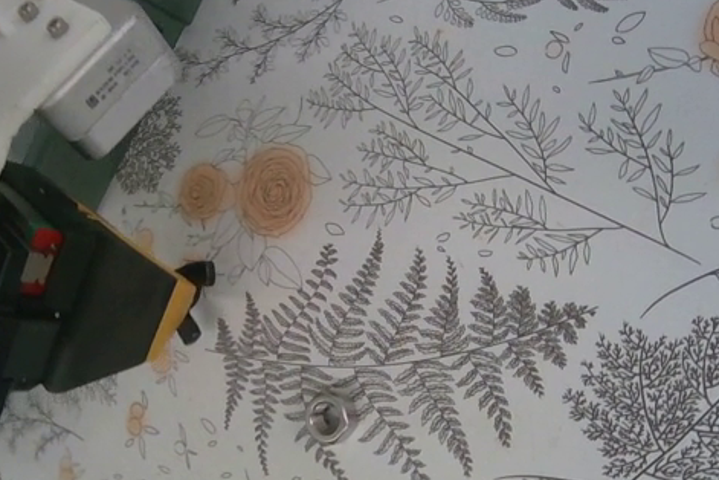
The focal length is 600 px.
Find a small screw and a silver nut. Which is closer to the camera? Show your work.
Small screw: at (57, 26), depth ≈ 15.9 cm
Silver nut: at (332, 422), depth ≈ 23.9 cm
Depths: 15.9 < 23.9
Answer: small screw
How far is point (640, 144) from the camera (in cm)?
18.8
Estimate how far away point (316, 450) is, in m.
0.24
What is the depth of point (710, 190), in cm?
17.8
